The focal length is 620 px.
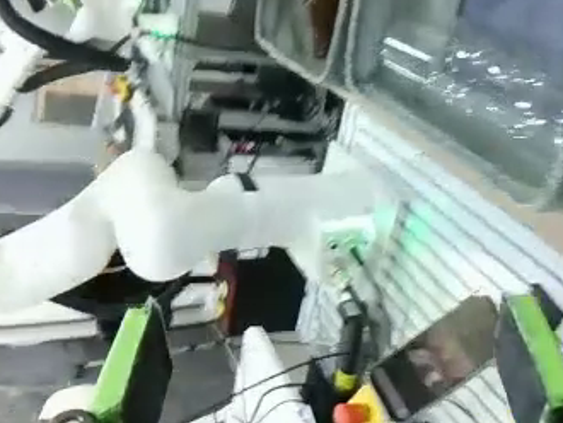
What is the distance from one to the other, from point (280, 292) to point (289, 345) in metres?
0.932

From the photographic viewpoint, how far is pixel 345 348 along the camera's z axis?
95.3 cm

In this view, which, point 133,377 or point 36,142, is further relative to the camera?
point 36,142

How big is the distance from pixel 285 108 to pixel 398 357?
74.03 inches

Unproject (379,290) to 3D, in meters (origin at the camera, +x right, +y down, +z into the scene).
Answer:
(0.149, 0.123, 0.934)

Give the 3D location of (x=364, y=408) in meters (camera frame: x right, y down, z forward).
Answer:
(0.117, 0.288, 0.863)

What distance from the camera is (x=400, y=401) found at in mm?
626

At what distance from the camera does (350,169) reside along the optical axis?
0.990 meters

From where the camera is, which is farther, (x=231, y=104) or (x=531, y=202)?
(x=231, y=104)

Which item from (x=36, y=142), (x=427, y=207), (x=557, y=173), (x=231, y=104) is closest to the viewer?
(x=557, y=173)

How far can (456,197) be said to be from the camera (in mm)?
770

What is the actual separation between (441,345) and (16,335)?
379.6 cm

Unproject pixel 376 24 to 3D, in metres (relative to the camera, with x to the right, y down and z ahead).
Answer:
(0.087, -0.173, 0.551)

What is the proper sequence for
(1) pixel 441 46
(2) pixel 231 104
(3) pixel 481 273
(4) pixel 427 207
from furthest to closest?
(2) pixel 231 104, (4) pixel 427 207, (3) pixel 481 273, (1) pixel 441 46

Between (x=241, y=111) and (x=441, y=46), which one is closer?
(x=441, y=46)

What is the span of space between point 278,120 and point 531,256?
1.822 meters

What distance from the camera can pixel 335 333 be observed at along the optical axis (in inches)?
40.95

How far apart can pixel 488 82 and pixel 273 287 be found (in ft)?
5.539

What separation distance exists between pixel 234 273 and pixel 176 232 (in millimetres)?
1179

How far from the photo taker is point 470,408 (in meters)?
0.747

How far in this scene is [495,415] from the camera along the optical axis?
70.5 centimetres

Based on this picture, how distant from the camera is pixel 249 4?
8.961 feet

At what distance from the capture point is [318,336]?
3.650 feet
